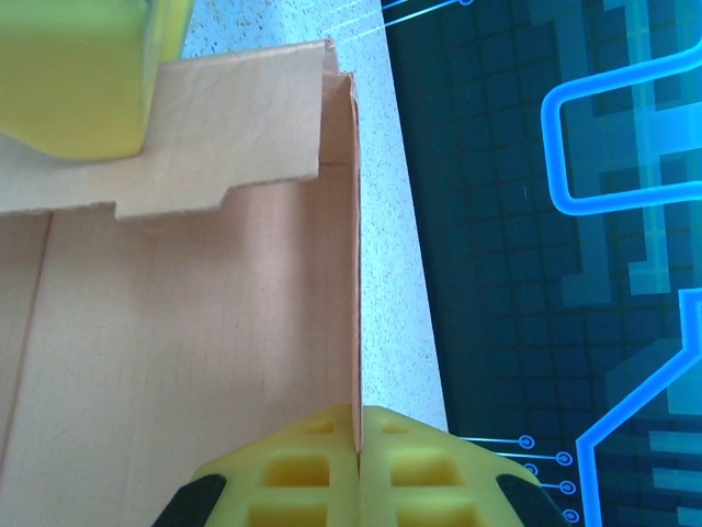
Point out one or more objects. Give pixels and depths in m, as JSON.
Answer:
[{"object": "paper box", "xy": [199, 331], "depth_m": 0.131}]

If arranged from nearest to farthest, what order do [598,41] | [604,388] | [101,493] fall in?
[101,493] → [598,41] → [604,388]

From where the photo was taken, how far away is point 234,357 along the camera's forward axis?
0.128 meters

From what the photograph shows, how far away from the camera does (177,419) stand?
125 millimetres

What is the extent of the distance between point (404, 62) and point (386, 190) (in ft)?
0.568

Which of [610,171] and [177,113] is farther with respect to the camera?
[610,171]

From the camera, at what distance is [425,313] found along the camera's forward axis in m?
0.482

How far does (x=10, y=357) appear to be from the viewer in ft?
0.417

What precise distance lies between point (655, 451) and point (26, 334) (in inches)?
22.14

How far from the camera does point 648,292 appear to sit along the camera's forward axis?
43.0 centimetres

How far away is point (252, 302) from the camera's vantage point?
0.132m

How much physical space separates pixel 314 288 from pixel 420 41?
1.416 ft

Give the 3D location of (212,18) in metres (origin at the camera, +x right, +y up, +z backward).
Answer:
(-0.071, 0.127, -0.216)

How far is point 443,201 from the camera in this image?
0.495 m

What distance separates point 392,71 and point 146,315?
443 mm

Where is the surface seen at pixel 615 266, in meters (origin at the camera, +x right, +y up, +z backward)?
(0.270, 0.002, -0.437)

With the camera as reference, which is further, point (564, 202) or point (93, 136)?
point (564, 202)

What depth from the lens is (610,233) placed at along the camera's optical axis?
1.422ft
